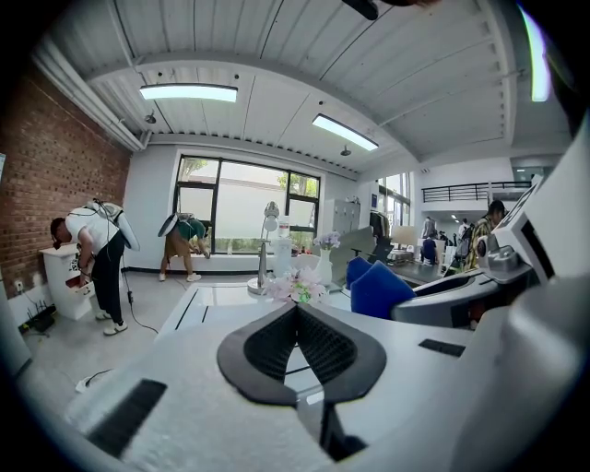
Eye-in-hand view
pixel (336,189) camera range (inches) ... 145.9
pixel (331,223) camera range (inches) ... 128.2
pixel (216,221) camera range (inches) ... 114.0
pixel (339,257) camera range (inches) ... 113.6
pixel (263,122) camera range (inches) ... 79.5
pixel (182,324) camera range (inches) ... 12.6
